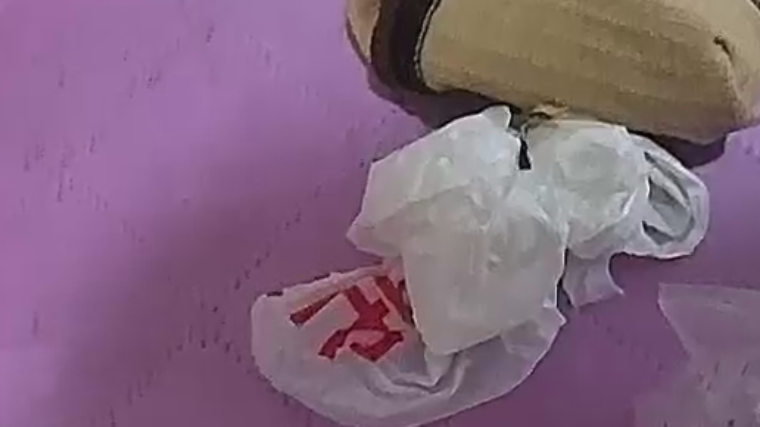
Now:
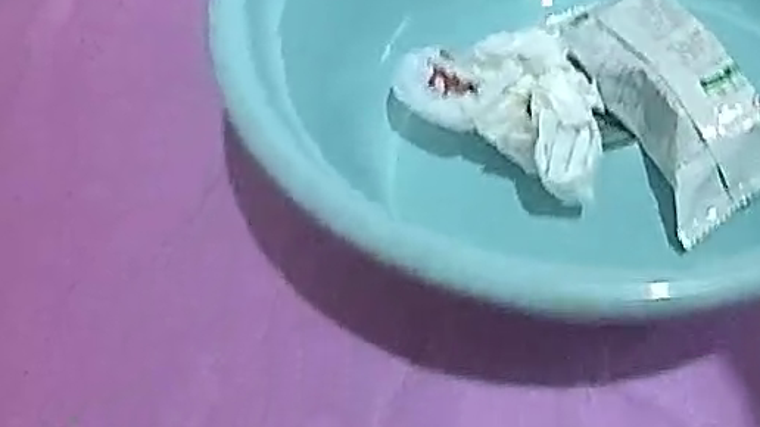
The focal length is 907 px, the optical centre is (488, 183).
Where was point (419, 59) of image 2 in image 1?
out of view
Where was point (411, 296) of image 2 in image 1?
out of view
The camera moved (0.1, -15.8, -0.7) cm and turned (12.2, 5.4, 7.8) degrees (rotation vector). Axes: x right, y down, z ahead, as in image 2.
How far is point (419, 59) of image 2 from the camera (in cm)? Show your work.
In image 1: out of view, so can't triangulate
Depth: about 36.7 cm
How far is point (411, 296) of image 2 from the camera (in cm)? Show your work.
In image 1: out of view, so can't triangulate
Depth: about 33.5 cm
